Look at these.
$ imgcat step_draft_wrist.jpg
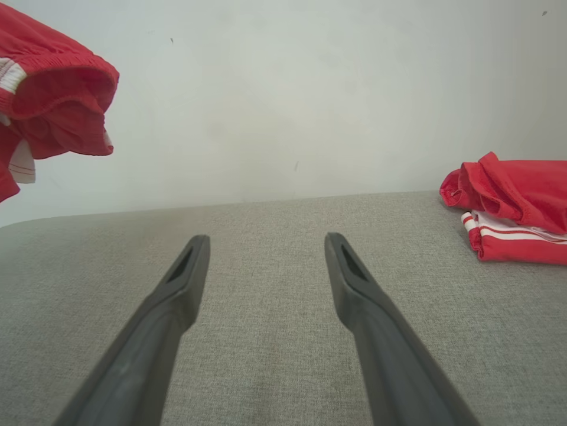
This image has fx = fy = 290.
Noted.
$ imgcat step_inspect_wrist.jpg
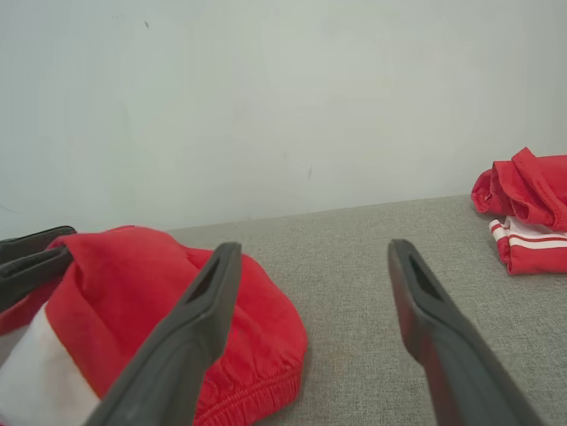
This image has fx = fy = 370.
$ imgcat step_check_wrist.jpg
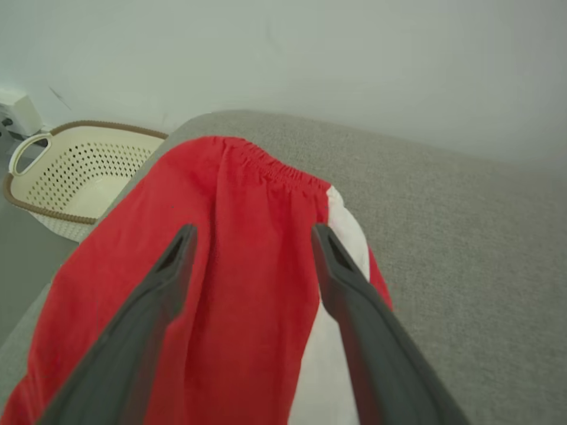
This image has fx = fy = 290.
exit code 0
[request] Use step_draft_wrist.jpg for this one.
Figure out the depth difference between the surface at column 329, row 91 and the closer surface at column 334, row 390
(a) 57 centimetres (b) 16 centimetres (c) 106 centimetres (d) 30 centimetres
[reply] (d)
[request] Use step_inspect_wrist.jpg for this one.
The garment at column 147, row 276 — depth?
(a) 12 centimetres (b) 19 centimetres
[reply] (b)
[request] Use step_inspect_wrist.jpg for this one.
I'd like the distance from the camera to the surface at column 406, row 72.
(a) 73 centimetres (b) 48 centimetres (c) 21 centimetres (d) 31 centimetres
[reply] (b)
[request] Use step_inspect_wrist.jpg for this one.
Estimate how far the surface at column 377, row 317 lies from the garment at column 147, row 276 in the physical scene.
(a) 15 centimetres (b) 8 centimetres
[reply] (a)
